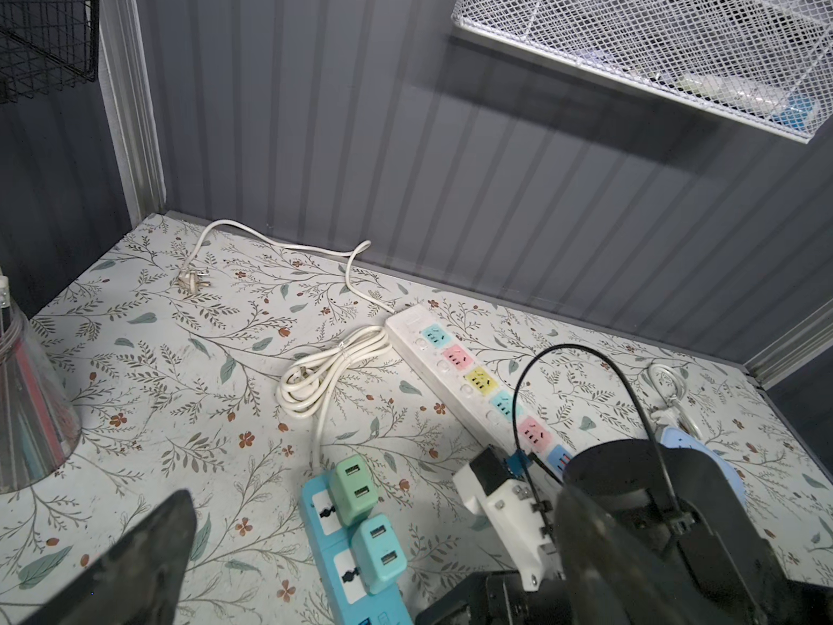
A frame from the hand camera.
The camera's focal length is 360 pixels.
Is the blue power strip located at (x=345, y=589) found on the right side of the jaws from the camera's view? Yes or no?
no
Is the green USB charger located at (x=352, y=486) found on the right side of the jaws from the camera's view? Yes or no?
no
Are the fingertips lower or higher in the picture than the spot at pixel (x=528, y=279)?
lower
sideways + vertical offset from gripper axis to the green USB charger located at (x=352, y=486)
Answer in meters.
left 0.015 m, down 0.171 m
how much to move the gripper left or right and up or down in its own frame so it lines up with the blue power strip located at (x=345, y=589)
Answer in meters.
left 0.020 m, down 0.227 m
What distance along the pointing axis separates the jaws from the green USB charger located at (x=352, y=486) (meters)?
0.141 m
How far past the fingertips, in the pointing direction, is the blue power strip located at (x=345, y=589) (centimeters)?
9.8 cm
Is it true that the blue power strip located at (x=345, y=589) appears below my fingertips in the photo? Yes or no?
yes
